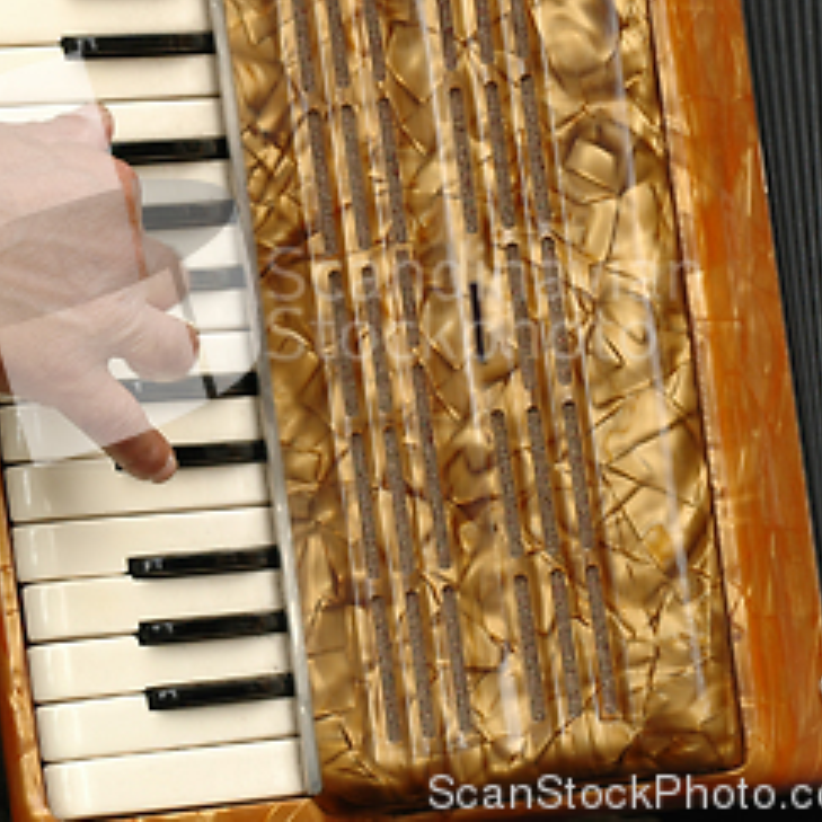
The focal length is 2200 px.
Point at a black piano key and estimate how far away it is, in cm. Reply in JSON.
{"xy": [221, 691], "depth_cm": 73.4}
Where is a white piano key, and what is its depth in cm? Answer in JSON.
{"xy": [79, 79], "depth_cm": 73.7}
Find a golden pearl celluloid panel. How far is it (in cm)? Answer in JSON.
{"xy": [478, 326], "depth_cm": 71.3}
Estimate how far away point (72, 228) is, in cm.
70.4
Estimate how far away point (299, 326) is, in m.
0.731
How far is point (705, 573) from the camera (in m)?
0.700
